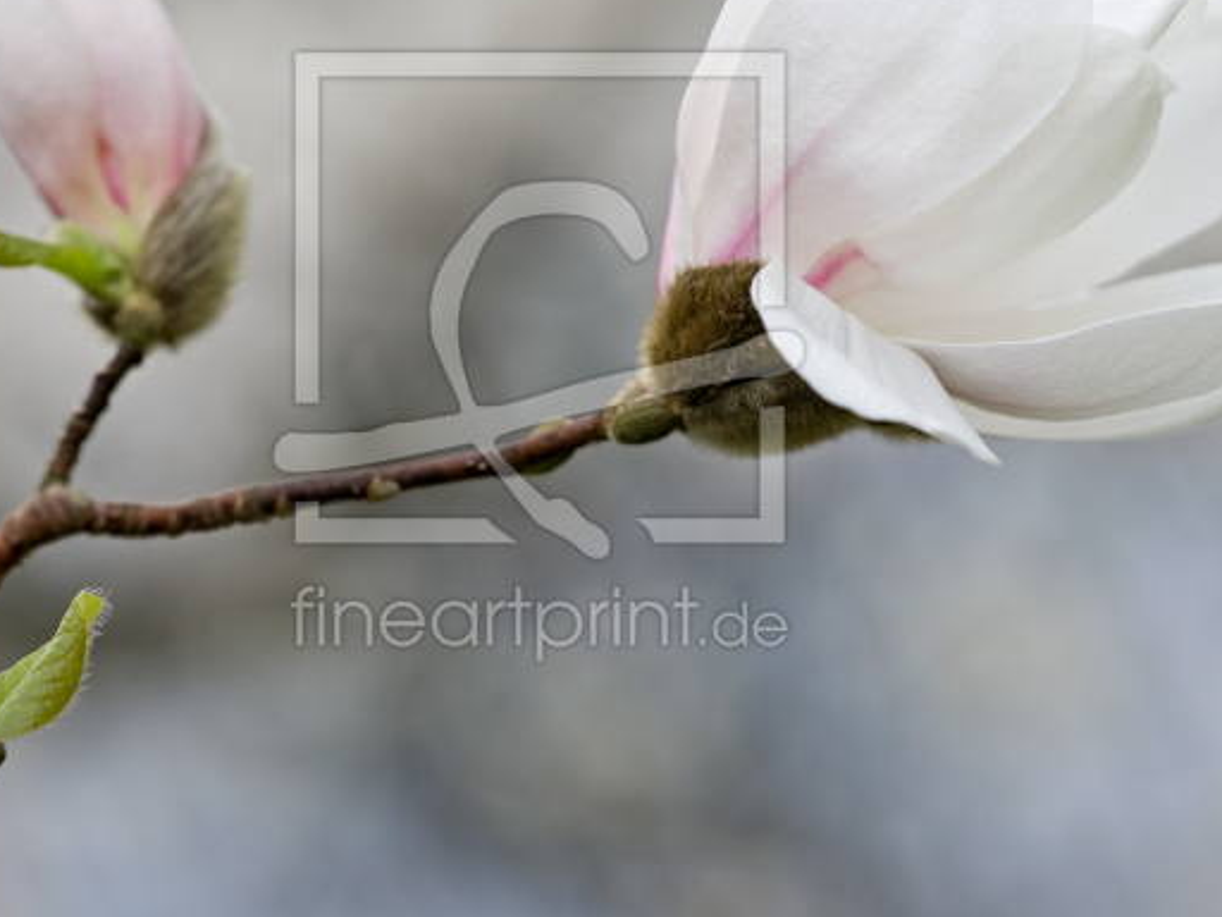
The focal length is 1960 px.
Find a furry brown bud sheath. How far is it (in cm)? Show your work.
Location: (724, 371)
Opposite edges: (645, 330), (922, 438)
Span in pixels = sqrt((922 - 645)^2 + (438 - 330)^2) = 297 px
Actual span: about 3.1 cm
Distance = focal length * actual span / span in pixels = 1960 * 3.1 / 297 = 20.5 cm
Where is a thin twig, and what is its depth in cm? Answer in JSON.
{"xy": [204, 517], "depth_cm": 21.3}
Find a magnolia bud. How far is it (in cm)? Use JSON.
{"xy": [101, 99], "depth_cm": 22.9}
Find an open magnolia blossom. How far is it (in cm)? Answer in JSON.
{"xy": [991, 180], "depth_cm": 19.7}
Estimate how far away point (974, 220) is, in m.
0.20
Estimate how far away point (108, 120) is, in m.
0.23
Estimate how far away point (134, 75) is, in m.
0.23
